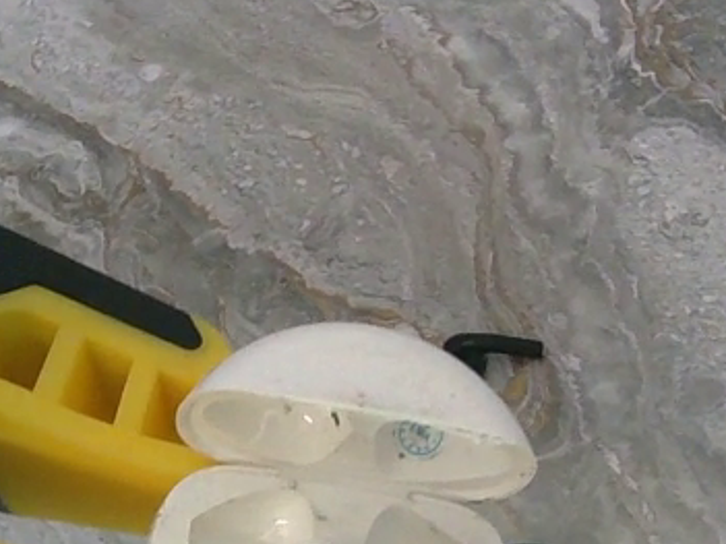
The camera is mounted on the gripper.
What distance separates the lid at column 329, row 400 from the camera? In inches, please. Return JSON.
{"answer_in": 3.9}
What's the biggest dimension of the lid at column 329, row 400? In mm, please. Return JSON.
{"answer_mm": 41}
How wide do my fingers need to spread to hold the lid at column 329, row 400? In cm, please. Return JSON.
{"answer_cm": 2.1}
